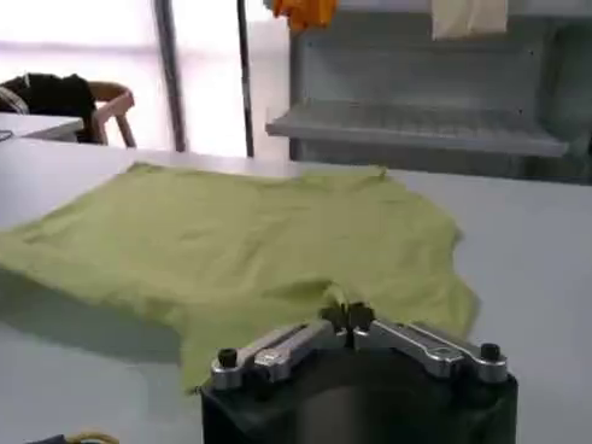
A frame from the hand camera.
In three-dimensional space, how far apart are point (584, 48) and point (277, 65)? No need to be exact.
103 centimetres

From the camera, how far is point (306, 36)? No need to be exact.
149 centimetres

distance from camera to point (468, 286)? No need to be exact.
36 centimetres

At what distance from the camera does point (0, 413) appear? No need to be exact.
27 centimetres

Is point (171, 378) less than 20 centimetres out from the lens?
no

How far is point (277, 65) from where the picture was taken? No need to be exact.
156 centimetres

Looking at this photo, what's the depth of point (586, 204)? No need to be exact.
55 centimetres

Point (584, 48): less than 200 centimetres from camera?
yes

